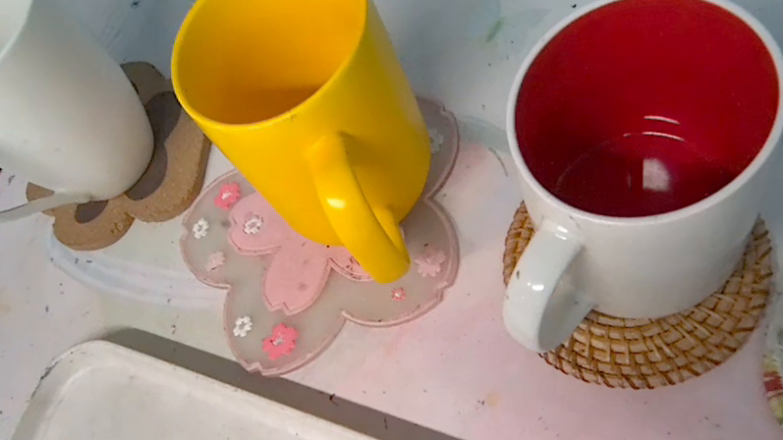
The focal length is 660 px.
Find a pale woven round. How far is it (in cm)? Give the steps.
Location: (632, 355)
Opposite edges: (579, 379), (772, 275)
Size in pixels = √((772 − 579)² + (379 − 275)²) = 219 px
Real size ≈ 8.5 cm
Distance = focal length × real size / size in pixels = 660 × 8.5 / 219 = 25.6 cm
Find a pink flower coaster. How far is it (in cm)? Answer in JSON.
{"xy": [298, 285], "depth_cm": 33.0}
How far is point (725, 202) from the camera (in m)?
0.196
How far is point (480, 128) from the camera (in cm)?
33.6
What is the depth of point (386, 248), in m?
0.256
